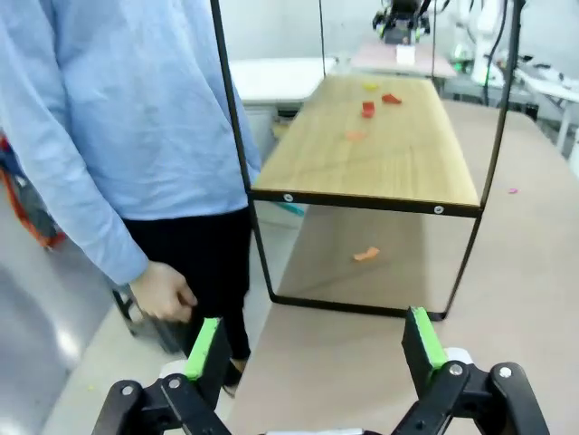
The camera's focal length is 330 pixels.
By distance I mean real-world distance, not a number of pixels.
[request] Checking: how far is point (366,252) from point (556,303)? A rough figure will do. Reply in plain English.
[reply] The segment joining point (366,252) and point (556,303) has a length of 11 in.
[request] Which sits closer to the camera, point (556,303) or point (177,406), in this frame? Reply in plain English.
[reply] Of point (556,303) and point (177,406), the one in front from the camera's view is point (177,406).
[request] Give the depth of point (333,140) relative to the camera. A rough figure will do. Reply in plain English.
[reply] The distance between the camera and point (333,140) comes out to 14 in.
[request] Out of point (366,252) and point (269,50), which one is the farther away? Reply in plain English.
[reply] For point (366,252) versus point (269,50), the deeper object is point (269,50).
